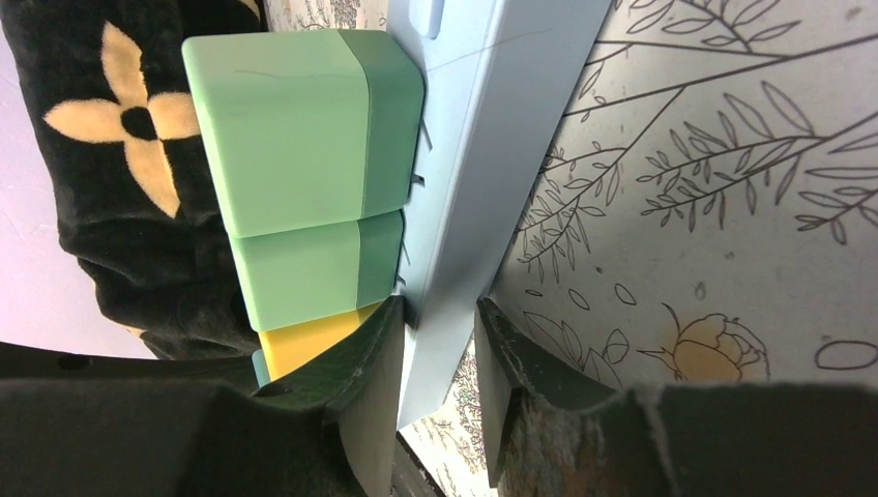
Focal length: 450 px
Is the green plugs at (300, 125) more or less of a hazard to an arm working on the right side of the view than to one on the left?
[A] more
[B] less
[B] less

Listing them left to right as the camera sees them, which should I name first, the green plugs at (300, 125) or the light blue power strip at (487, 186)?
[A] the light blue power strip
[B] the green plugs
[B] the green plugs

